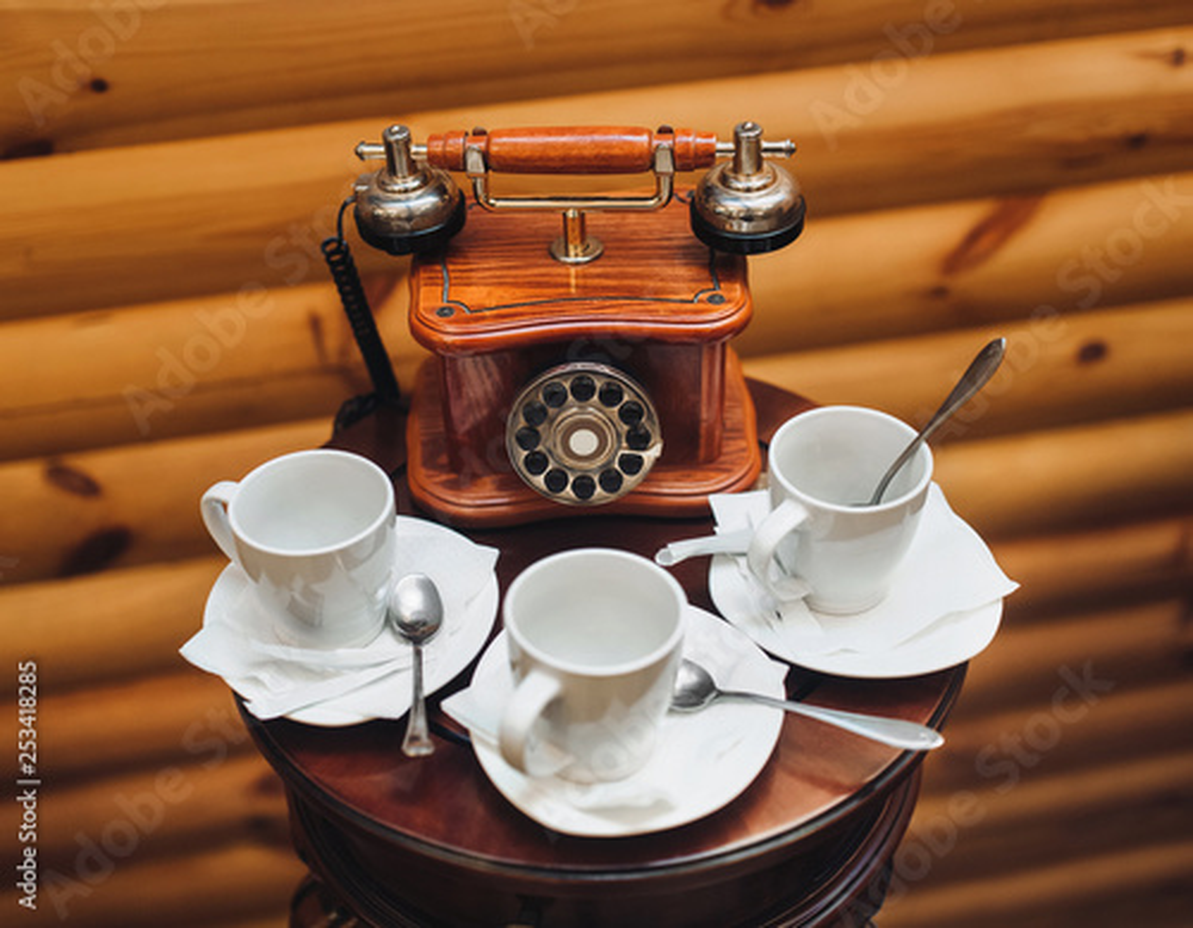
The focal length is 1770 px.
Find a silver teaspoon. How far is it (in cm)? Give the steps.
Pixel: (855, 724)
Opposite edges: (676, 683), (943, 743)
Size in the image = sqrt((943 - 676)^2 + (743 - 683)^2) = 274 px
Actual size ≈ 13.0 cm
Distance = focal length * actual size / size in the image = 1770 * 13.0 / 274 = 84.0 cm
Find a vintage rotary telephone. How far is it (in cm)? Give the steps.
Pixel: (573, 318)
Opposite edges: (373, 375), (802, 227)
Size in the image = sqrt((802 - 373)^2 + (375 - 227)^2) = 454 px
Actual size ≈ 24.4 cm
Distance = focal length * actual size / size in the image = 1770 * 24.4 / 454 = 95.1 cm
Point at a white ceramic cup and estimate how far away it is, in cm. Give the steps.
Pixel: (590, 664)
Opposite edges: (566, 778), (612, 549)
Size in the image = sqrt((612 - 566)^2 + (778 - 549)^2) = 234 px
Actual size ≈ 10.6 cm
Distance = focal length * actual size / size in the image = 1770 * 10.6 / 234 = 80.2 cm
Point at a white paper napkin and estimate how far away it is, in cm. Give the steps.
Pixel: (912, 590)
Opposite edges: (745, 580), (1017, 585)
Size in the image = sqrt((1017 - 745)^2 + (585 - 580)^2) = 272 px
Actual size ≈ 13.8 cm
Distance = focal length * actual size / size in the image = 1770 * 13.8 / 272 = 89.8 cm
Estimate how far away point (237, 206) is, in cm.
114.5
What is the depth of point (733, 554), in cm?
93.0
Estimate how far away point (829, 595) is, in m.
0.883
